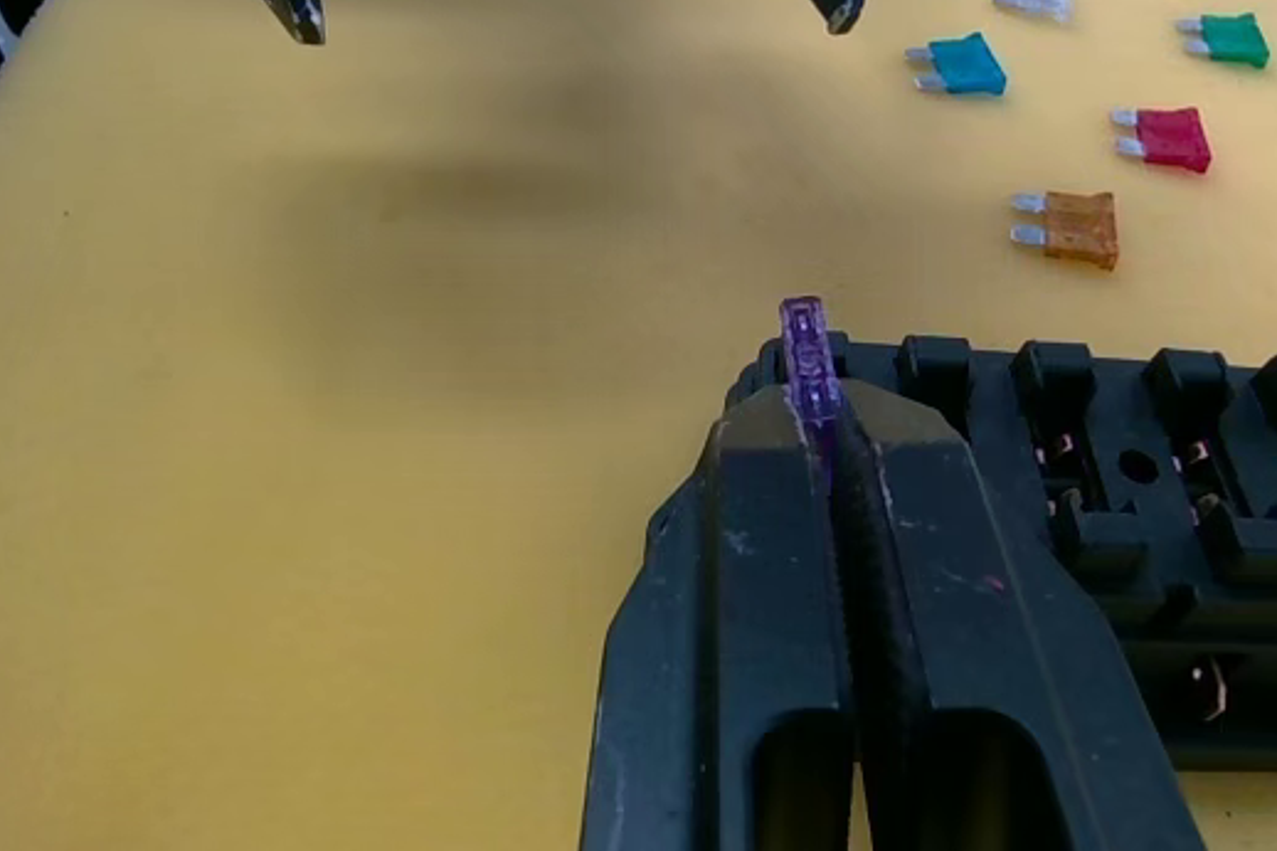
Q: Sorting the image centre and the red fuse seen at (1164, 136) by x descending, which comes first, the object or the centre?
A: the object
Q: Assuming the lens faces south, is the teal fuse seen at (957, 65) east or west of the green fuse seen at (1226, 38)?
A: east
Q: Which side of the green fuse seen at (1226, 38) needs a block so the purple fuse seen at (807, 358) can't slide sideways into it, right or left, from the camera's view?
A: left
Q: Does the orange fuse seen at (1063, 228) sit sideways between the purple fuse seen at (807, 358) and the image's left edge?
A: no
